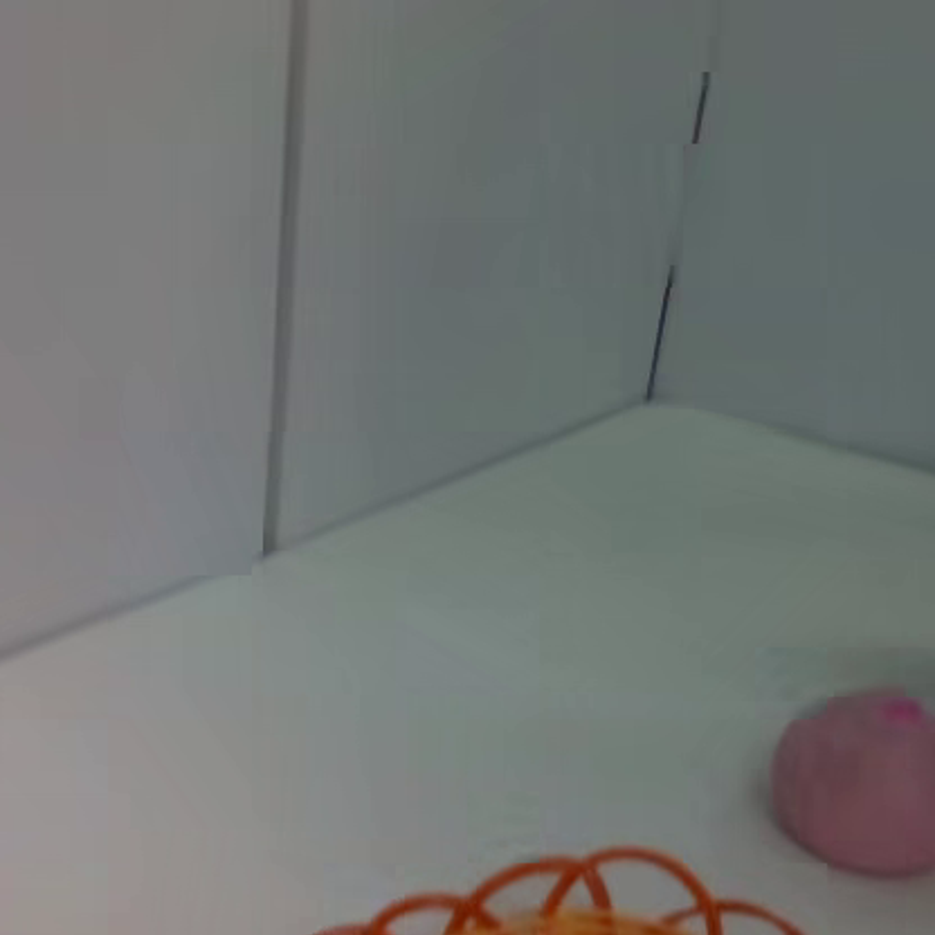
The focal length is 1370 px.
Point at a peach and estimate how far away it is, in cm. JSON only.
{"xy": [875, 776], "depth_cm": 43.6}
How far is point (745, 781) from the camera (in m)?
0.494
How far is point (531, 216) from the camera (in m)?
0.709
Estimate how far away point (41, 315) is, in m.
0.458
